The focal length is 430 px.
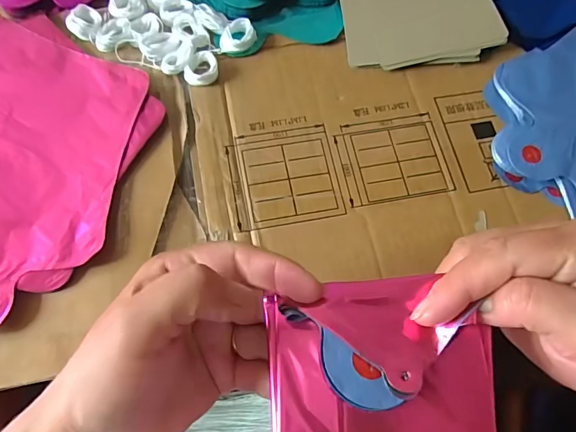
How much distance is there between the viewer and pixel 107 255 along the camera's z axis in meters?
0.305

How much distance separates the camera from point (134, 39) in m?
0.371

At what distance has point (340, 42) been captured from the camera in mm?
386

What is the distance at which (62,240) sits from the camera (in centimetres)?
30.1

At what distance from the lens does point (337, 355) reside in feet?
0.604

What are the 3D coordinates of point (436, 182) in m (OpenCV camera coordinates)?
(0.117, -0.027, 0.339)

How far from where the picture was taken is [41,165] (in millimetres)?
327

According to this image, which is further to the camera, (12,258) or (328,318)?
(12,258)

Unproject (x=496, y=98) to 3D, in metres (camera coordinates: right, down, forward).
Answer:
(0.178, -0.101, 0.368)

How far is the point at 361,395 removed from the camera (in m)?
0.178

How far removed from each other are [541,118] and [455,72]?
3.17 inches

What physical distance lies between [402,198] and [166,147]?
0.625 ft

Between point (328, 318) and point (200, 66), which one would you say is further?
point (200, 66)

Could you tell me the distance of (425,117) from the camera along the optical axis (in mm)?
361

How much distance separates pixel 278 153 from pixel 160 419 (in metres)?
0.214

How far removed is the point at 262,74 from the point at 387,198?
152 millimetres

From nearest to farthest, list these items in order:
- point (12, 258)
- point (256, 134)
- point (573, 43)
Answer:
1. point (12, 258)
2. point (256, 134)
3. point (573, 43)

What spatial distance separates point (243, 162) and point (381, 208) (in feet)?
0.374

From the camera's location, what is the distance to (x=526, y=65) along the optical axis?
376 millimetres

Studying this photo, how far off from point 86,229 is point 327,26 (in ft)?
0.891

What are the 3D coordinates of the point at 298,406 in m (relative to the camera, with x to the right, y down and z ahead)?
(0.005, 0.082, 0.185)

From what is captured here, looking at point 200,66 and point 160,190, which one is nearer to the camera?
point 160,190

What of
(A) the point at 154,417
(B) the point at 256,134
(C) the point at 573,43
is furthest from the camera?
(C) the point at 573,43
